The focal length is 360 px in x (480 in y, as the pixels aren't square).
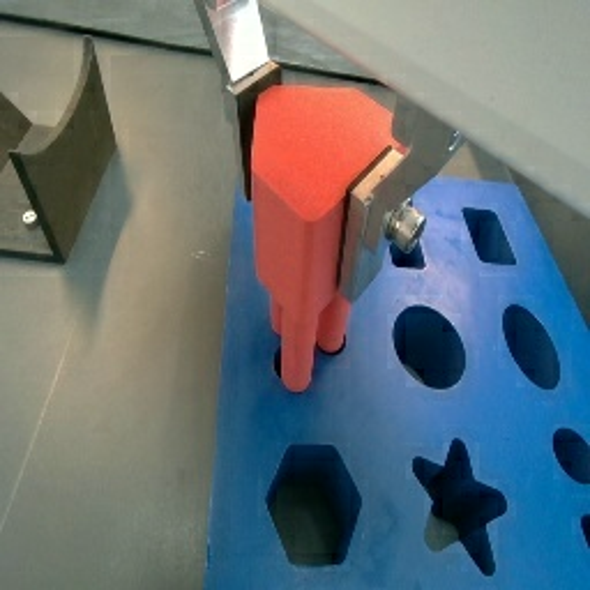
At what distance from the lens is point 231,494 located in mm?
160

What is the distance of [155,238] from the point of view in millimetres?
294

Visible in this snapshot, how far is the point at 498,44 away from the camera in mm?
61

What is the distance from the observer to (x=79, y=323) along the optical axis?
25.0 centimetres

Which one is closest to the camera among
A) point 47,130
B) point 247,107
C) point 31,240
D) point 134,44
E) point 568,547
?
point 247,107

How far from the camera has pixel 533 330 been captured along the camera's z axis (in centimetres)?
23.2

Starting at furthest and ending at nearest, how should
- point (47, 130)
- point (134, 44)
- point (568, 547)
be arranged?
point (134, 44)
point (47, 130)
point (568, 547)

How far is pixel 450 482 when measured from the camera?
0.637ft

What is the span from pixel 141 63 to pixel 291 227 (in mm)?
398

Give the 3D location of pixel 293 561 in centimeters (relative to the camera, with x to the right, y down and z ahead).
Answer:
(0.3, 10.7, 19.2)

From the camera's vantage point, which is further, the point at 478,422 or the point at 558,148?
the point at 478,422

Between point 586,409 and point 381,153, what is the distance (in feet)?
0.586

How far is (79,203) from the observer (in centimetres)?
28.6

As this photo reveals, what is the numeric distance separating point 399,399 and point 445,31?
0.151 metres

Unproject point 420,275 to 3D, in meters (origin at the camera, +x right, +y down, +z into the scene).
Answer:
(0.087, -0.010, 0.235)

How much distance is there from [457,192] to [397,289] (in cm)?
10.3

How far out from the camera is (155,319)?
25.8 centimetres

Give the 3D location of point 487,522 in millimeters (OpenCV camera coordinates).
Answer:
(99, 85, 177)

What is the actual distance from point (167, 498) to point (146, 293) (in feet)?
0.376

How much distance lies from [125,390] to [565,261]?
37.9 centimetres

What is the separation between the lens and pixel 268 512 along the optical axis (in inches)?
6.22

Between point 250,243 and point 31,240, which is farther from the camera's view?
point 31,240
